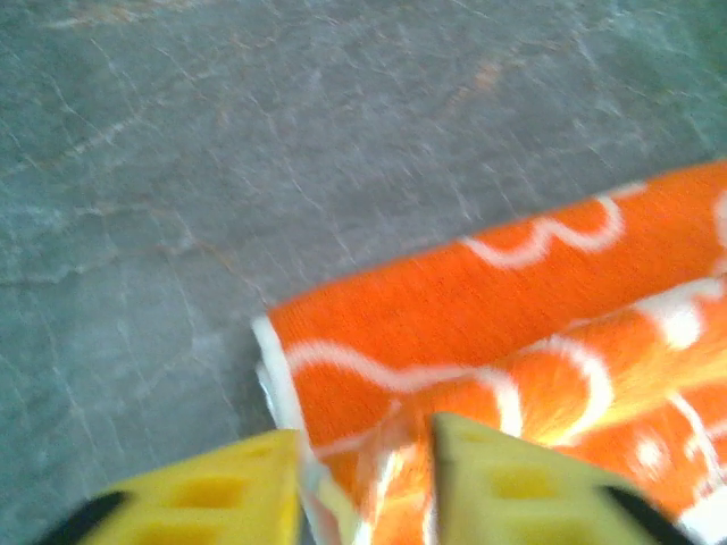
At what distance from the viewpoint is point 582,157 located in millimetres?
214

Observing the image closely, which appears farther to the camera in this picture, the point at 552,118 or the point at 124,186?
the point at 552,118

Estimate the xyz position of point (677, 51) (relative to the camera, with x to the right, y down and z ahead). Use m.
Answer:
(0.175, -0.121, 0.242)

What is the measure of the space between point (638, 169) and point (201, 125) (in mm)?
206

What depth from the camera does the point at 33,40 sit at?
0.172 metres

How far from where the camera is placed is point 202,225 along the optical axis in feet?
0.560

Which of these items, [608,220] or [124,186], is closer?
[124,186]

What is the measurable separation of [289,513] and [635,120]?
0.246m

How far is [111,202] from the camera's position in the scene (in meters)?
0.165

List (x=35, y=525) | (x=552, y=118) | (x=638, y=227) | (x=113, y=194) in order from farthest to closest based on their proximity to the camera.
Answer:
(x=552, y=118) > (x=638, y=227) > (x=113, y=194) > (x=35, y=525)

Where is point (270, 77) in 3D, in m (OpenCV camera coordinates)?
(-0.037, -0.083, 0.189)

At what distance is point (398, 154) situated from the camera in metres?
0.194

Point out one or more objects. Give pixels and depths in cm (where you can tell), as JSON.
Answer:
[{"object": "orange towel", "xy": [534, 301]}, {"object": "table", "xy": [170, 170], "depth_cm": 17.2}]

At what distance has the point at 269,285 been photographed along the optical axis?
0.171m

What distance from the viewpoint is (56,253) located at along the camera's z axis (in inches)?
6.21

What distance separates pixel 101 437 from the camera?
14.9cm

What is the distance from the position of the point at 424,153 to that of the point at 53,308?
0.156 m

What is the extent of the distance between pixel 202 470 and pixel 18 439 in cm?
11.4
